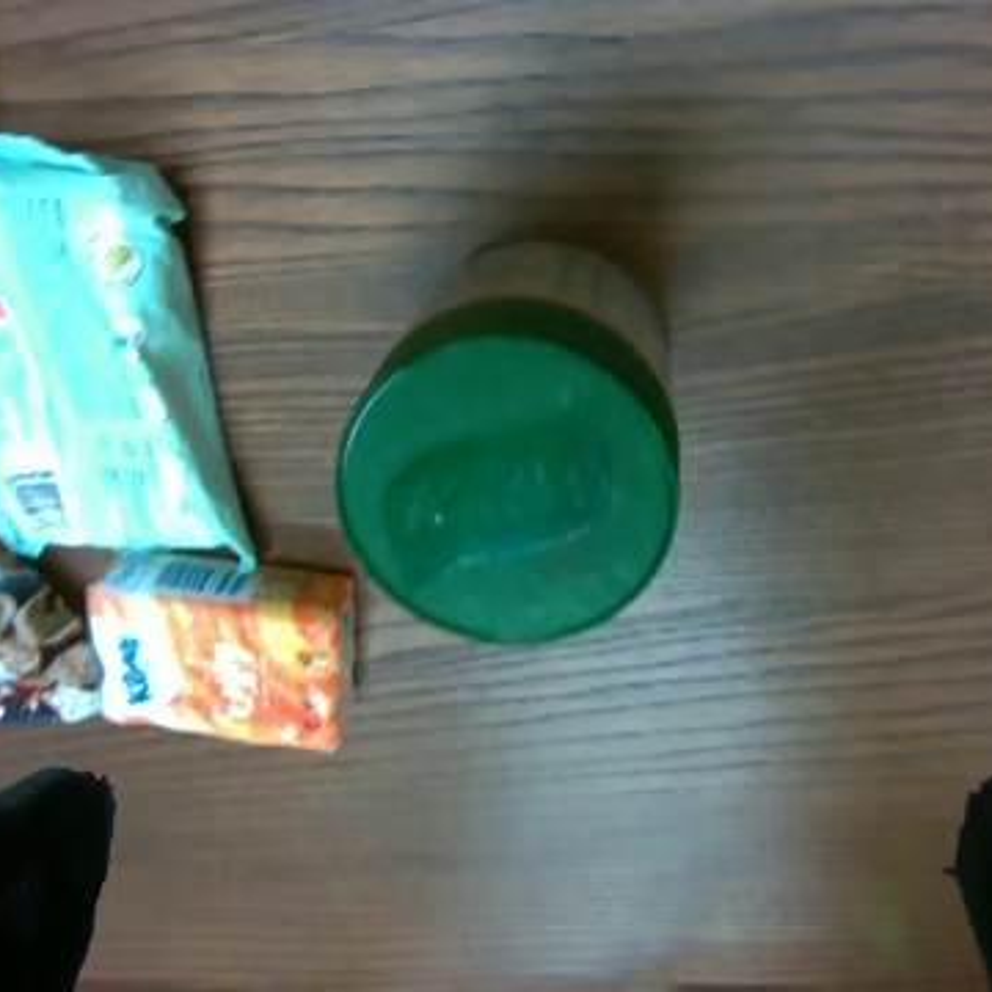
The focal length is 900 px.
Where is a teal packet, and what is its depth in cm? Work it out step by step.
Position in the image: (70, 348)
Endpoints: (31, 139), (114, 547)
Span in the image = sqrt((114 - 31)**2 + (547 - 139)**2) = 416 px
Physical span ~ 11.5 cm
Distance = focal length * physical span / span in the image = 900 * 11.5 / 416 = 24.9 cm
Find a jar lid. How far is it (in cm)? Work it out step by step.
Position in the image: (511, 439)
Endpoints: (507, 298), (507, 640)
Span in the image = 640 - 298 = 342 px
Physical span ~ 6.8 cm
Distance = focal length * physical span / span in the image = 900 * 6.8 / 342 = 17.9 cm
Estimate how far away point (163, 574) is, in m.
0.269
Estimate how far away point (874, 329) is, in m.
0.230
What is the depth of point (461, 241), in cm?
23.1
